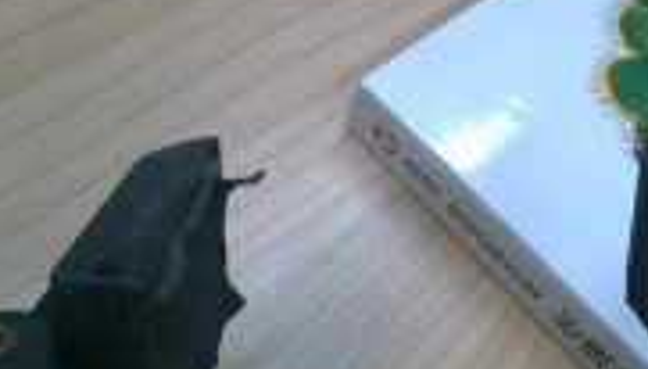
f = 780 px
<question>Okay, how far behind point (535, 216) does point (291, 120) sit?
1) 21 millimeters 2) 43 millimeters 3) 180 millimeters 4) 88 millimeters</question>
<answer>1</answer>
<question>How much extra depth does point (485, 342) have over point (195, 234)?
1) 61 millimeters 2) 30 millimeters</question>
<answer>1</answer>
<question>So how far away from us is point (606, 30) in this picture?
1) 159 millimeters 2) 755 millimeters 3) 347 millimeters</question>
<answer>1</answer>
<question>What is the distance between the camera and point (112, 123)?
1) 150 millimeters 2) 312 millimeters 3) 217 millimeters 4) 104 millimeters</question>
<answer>1</answer>
